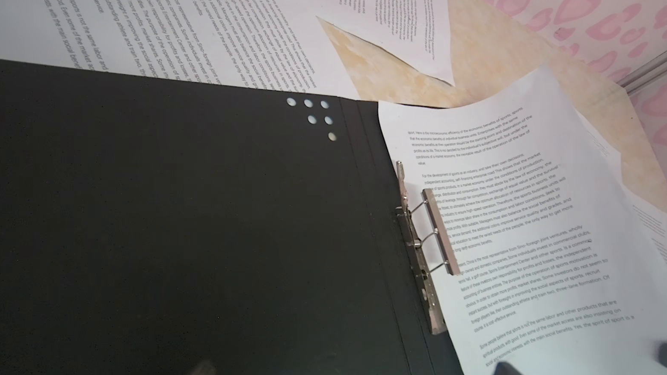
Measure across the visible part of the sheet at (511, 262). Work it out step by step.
Real span ~ 18.8 cm
Edges: (436, 288), (638, 221)
Span in the image = sqrt((638 - 436)**2 + (288 - 221)**2) = 213 px
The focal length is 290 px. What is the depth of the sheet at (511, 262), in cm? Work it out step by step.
Depth = focal length * real span / span in the image = 290 * 18.8 / 213 = 25.6 cm
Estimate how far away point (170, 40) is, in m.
0.208
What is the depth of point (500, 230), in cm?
27.7
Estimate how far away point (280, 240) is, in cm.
19.3
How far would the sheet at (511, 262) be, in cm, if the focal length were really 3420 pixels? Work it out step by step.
Depth = focal length * real span / span in the image = 3420 * 18.8 / 213 = 301.9 cm
